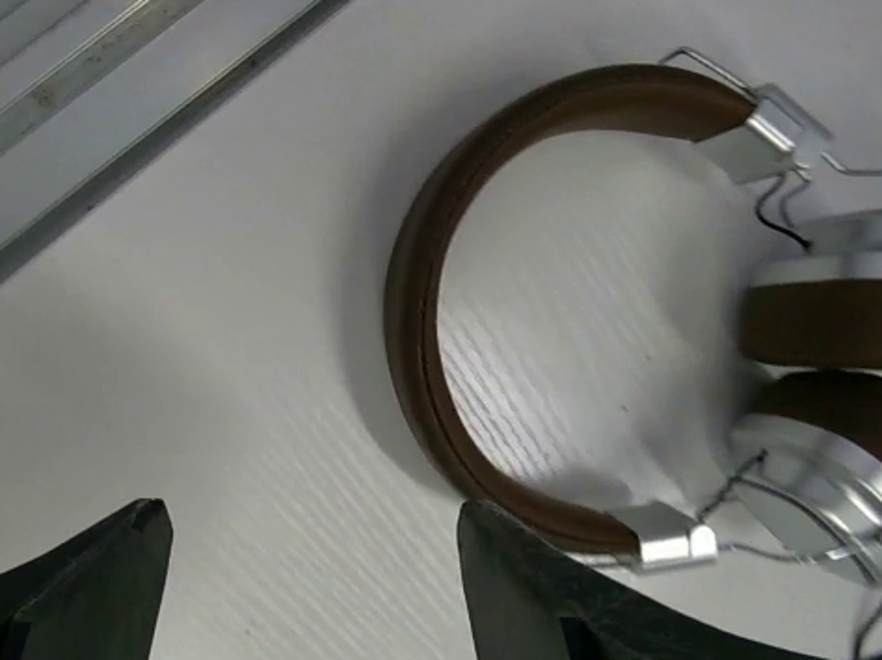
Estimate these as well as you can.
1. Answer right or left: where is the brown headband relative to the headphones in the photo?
Left.
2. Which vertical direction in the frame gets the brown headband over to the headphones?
Down.
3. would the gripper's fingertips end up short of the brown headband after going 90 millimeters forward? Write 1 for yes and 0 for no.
1
